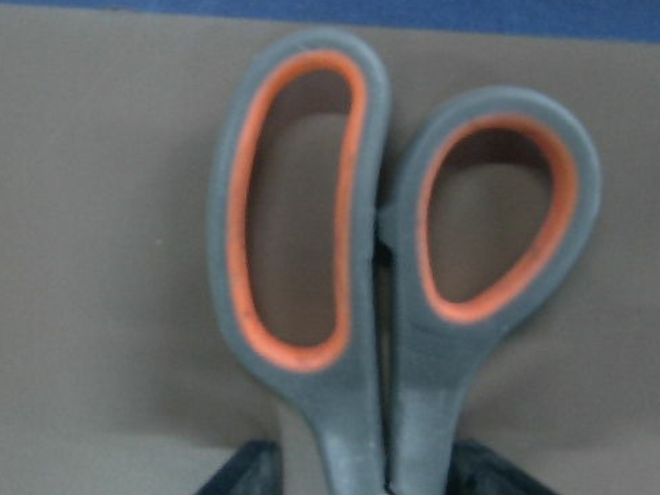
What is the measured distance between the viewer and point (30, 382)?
0.144m

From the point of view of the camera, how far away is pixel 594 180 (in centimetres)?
13.6

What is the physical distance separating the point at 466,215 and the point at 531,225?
1.4cm

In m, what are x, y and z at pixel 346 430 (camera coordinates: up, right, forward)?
(-0.038, 0.003, 0.134)

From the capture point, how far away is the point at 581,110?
0.136m

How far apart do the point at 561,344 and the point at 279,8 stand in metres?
0.096

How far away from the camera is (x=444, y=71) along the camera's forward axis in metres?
0.135

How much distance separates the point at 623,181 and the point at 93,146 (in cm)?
11.6

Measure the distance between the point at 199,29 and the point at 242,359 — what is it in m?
0.073

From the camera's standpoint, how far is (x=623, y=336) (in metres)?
0.142

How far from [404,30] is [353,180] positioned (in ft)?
0.111

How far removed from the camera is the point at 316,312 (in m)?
0.141

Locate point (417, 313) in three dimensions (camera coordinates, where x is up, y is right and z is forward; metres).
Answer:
(-0.014, 0.018, 0.133)

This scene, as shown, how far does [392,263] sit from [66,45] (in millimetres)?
85

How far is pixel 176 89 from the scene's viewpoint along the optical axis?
0.135 m

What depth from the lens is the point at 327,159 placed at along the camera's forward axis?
0.450 feet

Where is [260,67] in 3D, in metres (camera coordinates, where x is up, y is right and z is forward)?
(0.039, -0.015, 0.135)

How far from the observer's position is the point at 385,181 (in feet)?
0.446
